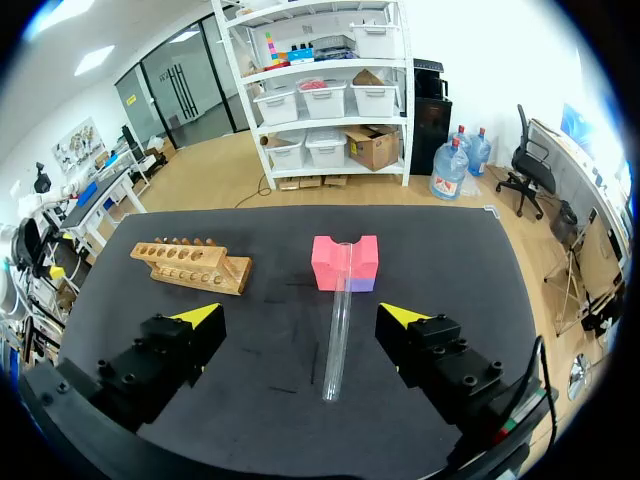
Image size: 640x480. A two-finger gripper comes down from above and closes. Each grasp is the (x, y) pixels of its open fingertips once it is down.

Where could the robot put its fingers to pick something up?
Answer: [[310, 280], [380, 277]]

